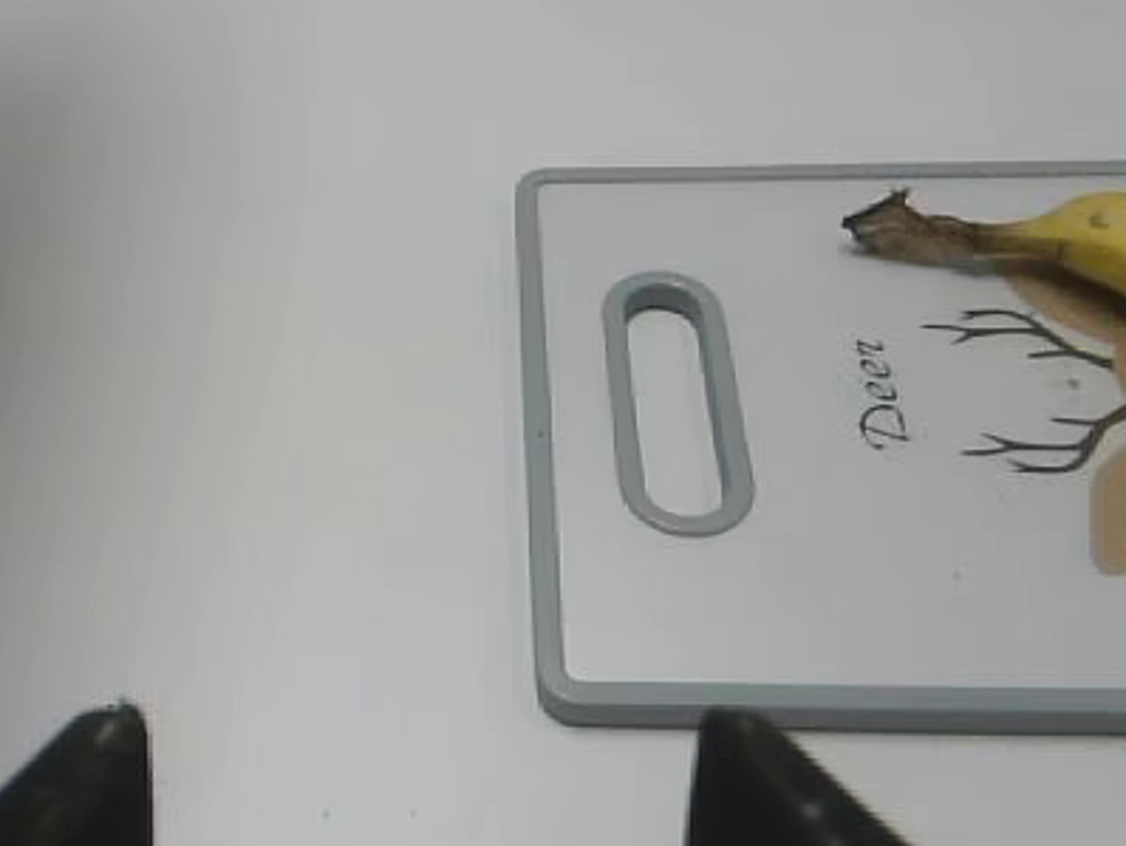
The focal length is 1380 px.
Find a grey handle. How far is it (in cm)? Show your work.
Location: (657, 290)
Opposite edges: (613, 415), (736, 395)
Apparent size = sqrt((736 - 613)^2 + (415 - 395)^2) = 125 px
Physical size: about 4.0 cm
Depth = focal length * physical size / apparent size = 1380 * 4.0 / 125 = 44.2 cm
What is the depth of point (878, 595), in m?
0.40
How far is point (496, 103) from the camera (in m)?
0.56
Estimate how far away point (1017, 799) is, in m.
0.36
